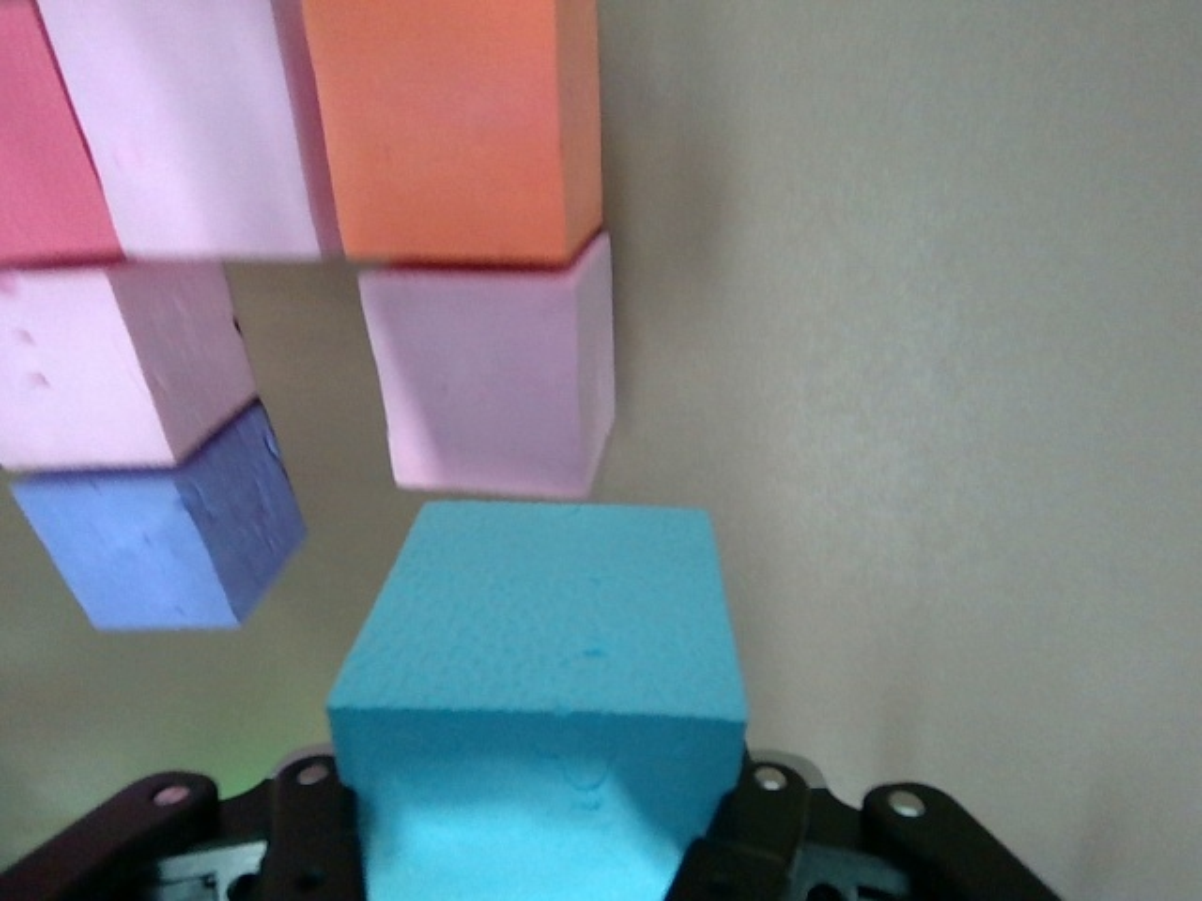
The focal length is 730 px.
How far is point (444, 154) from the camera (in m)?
0.174
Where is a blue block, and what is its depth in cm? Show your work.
Pixel: (539, 712)
Opposite edges: (329, 701), (742, 701)
Apparent size = 742 - 329 = 413 px
Real size ~ 5.8 cm
Distance from the camera = focal length * real size / apparent size = 730 * 5.8 / 413 = 10.3 cm
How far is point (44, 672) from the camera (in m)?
0.382
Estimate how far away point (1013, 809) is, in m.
0.320
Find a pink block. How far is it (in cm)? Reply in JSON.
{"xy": [494, 361], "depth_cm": 19.6}
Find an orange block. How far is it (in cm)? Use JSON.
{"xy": [461, 104], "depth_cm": 16.8}
